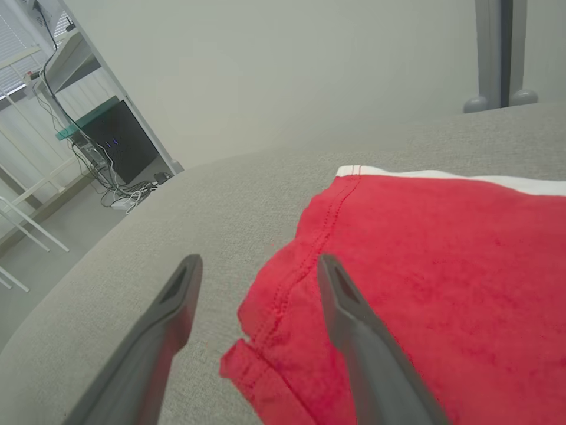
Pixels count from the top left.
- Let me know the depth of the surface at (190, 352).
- Approx. 211 millimetres
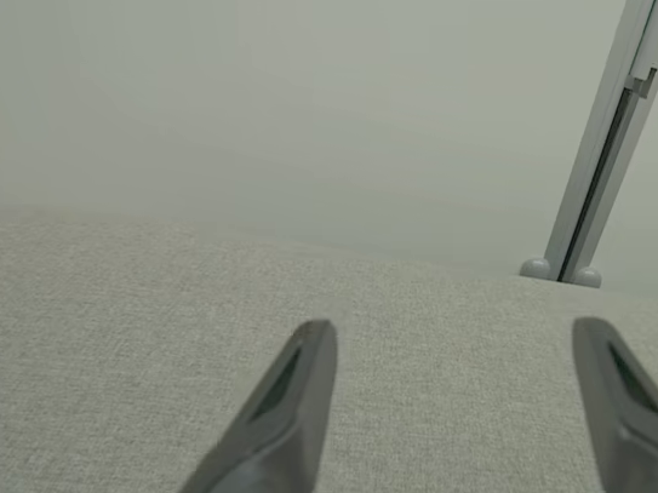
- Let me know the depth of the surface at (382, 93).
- Approx. 716 millimetres
